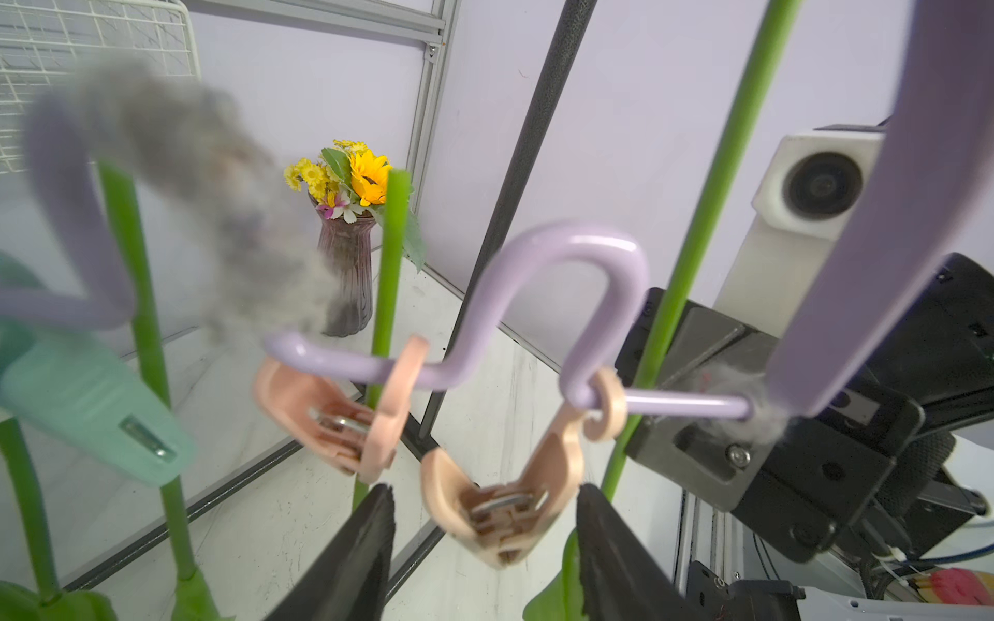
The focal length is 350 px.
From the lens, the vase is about 47.4cm away.
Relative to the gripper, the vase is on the left.
